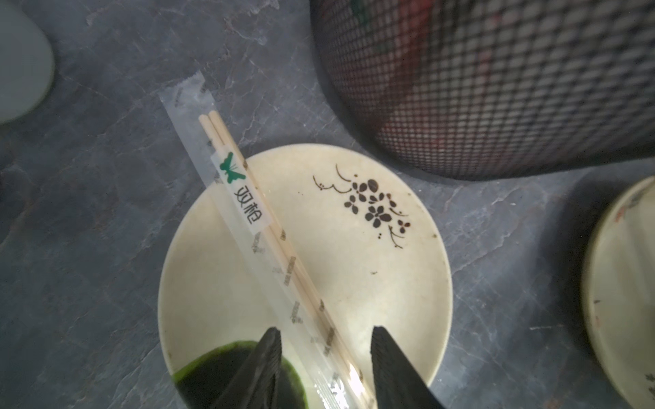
From this vantage point, how far off is the surface at (273,341)? Tell me briefly.
=> 0.083 m, roughly.
Depth order question: does the dark green blob at (213,368) come after the surface at (560,139) going away from the camera? Answer yes or no.
=> yes
What is the distance between the cream flowered plate at (354,269) and the dark green blob at (213,368), measured point to point? Answer in a sentence.
=> It's about 0.088 m.
Which of the cream flowered plate at (354,269) and the surface at (380,387) is at the greater distance from the camera? Answer in a sentence.
=> It's the cream flowered plate at (354,269).
Could you estimate how far the surface at (330,239) is from the camera? Answer in a sentence.
=> That's 0.136 m.
what is distance of the surface at (176,346) to the camera
Answer in a sentence.
=> I'd estimate 0.111 m.
I want to know how far the surface at (199,241) is from the camera. Tell me briefly.
=> Roughly 0.121 m from the viewpoint.
Given 0.2 m, is the surface at (289,350) nearer the camera than that? Answer yes or no.
=> yes
